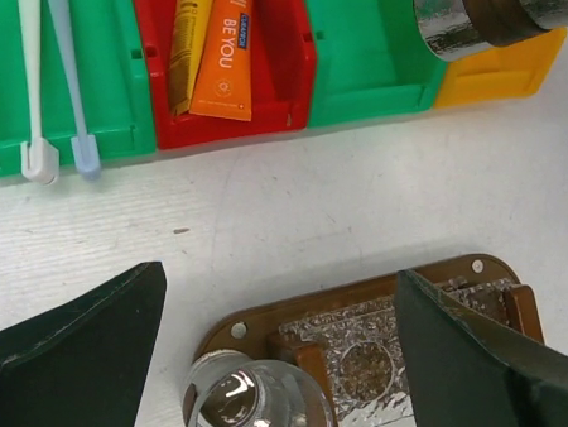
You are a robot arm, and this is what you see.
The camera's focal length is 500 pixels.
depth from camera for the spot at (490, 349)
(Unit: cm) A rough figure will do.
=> 8 cm
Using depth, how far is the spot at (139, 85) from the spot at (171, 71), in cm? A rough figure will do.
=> 6 cm
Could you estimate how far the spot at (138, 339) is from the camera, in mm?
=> 128 mm
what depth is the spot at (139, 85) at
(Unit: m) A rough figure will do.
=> 0.33 m
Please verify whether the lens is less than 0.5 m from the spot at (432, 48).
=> yes
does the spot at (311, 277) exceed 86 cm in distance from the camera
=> no
